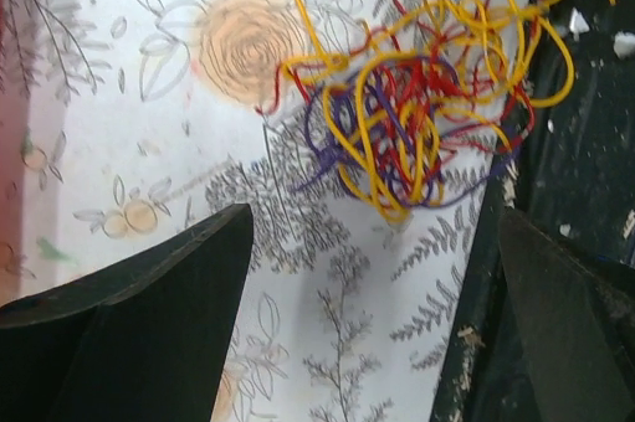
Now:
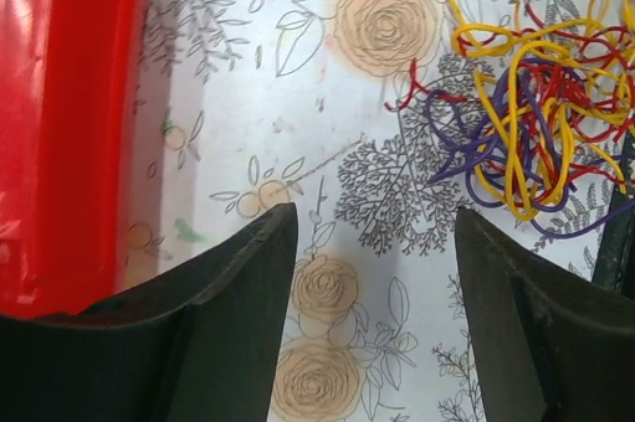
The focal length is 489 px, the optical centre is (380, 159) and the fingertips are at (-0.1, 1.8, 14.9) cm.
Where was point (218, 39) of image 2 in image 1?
[79, 62]
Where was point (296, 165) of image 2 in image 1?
[163, 186]
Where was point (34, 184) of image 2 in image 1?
out of view
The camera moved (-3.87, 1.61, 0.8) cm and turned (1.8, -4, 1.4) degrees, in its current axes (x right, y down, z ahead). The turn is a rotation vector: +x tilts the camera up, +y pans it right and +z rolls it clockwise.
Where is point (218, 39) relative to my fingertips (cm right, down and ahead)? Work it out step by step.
Same point in image 1: (79, 62)
Lens distortion: small
Without the rotation = (79, 62) rotated by (-1.8, 4, -1.4) degrees = (124, 88)
Shift in x = 124 − 218 = -94 px
Pixels from centre = 124 − 380 = -256 px
Depth = (focal length × move right − pixels from centre × move ahead) ÷ shift = (489 × (-3.87) − (-256) × 0.8) ÷ (-94) = (-1892.43 − (-204.8)) ÷ (-94) = -1687.63 ÷ (-94) = 18.0 cm
Right of the camera = (x − centre x) × depth ÷ focal length = (218 − 380) × 18.0 ÷ 489 = -6.0 cm
Down from the camera = (y − centre y) × depth ÷ focal length = (39 − 159) × 18.0 ÷ 489 = -4.4 cm
Offset = (right, down, depth) − fingertips = (-6.0, -4.4, 18.0) − (-0.1, 1.8, 14.9) = (-5.9, -6.2, 3.1) cm
Is that point where the fingertips would close? no
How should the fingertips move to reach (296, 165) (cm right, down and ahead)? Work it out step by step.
Same point in image 1: (163, 186)
Lens distortion: small
Without the rotation = (163, 186) rotated by (-1.8, 4, -1.4) degrees = (203, 205)
Shift in x = 203 − 296 = -93 px
Pixels from centre = 203 − 380 = -177 px
Depth = (focal length × move right − pixels from centre × move ahead) ÷ shift = (489 × (-3.87) − (-177) × 0.8) ÷ (-93) = (-1892.43 − (-141.6)) ÷ (-93) = -1750.83 ÷ (-93) = 18.8 cm
Right of the camera = (x − centre x) × depth ÷ focal length = (296 − 380) × 18.8 ÷ 489 = -3.2 cm
Down from the camera = (y − centre y) × depth ÷ focal length = (165 − 159) × 18.8 ÷ 489 = 0.2 cm
Offset = (right, down, depth) − fingertips = (-3.2, 0.2, 18.8) − (-0.1, 1.8, 14.9) = (-3.1, -1.6, 3.9) cm
Is that point where the fingertips would close? no
